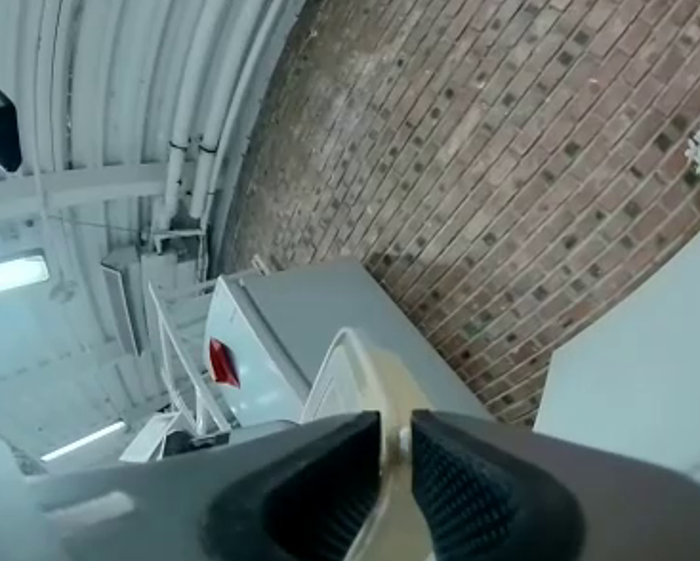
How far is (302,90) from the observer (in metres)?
1.17

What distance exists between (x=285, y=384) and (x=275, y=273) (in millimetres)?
337

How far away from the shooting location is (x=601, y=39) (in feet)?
1.39

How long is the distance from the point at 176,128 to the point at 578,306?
5.833 feet

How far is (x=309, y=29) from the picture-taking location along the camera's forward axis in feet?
3.47

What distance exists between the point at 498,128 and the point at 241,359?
0.96 meters

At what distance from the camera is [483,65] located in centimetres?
65.8

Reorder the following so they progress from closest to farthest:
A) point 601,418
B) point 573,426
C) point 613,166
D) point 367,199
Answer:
point 601,418 → point 573,426 → point 613,166 → point 367,199

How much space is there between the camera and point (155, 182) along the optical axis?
1491mm

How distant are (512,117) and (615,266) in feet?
1.63

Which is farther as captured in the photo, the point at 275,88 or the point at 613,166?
the point at 275,88

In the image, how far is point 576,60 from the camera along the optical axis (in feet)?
1.60

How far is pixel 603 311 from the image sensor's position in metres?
0.61

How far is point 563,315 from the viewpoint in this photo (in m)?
0.69

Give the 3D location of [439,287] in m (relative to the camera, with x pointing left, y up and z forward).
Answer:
(-0.305, -0.024, 0.952)

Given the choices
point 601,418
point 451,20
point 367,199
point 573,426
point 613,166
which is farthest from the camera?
point 367,199

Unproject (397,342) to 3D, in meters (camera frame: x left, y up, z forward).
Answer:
(-0.148, -0.198, 0.897)

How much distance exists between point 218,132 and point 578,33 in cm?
152.9

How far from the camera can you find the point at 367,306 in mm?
946

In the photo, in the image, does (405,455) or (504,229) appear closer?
(405,455)

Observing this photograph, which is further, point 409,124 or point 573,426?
point 409,124

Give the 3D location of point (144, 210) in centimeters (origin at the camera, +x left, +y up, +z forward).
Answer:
(145.2, 46.9, 182.0)

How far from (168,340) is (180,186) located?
801 mm
